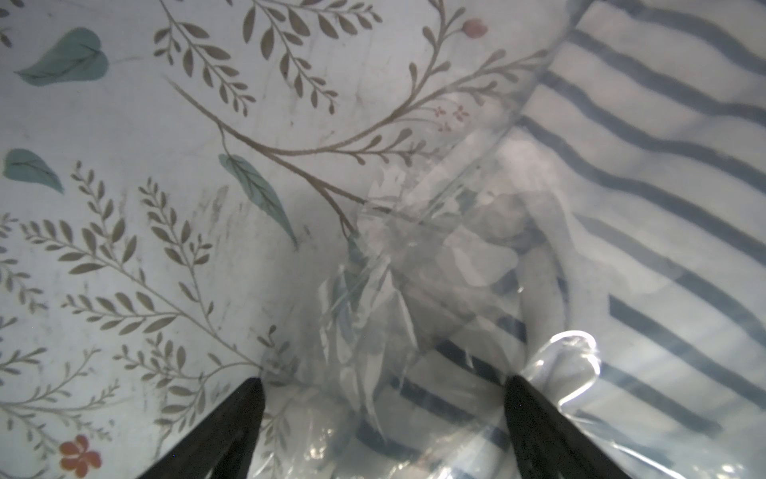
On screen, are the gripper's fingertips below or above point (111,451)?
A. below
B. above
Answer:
B. above
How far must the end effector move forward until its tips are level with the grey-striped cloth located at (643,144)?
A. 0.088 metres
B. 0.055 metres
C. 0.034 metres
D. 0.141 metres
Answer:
C. 0.034 metres
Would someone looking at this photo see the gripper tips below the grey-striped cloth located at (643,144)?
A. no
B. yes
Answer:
B. yes
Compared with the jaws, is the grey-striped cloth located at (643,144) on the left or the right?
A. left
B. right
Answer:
B. right
